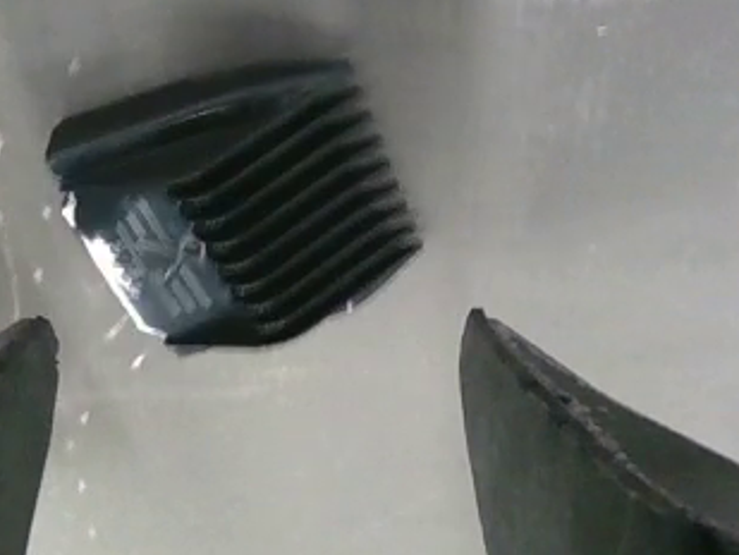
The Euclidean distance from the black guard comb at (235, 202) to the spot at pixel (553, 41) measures 54 millimeters.
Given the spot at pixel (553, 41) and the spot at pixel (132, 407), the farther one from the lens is the spot at pixel (132, 407).
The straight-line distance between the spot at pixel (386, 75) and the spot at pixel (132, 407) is 94 millimeters.
